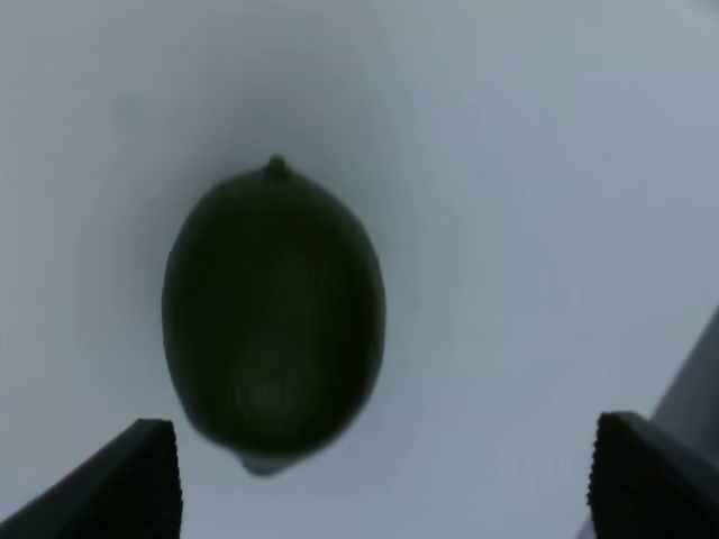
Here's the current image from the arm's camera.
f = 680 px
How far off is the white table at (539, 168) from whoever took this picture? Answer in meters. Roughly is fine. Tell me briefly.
0.22 metres from the camera.

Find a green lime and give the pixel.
(272, 320)

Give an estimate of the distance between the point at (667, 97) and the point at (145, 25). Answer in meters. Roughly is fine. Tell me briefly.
Around 0.16 metres, point to point.

